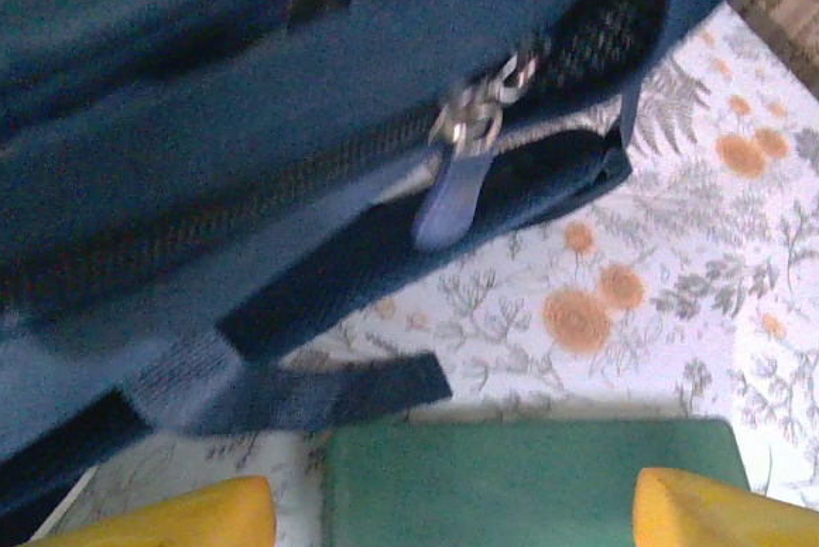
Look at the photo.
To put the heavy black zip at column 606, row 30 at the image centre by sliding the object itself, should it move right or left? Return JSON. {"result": "left"}
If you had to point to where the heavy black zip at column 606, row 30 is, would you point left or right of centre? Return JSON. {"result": "right"}
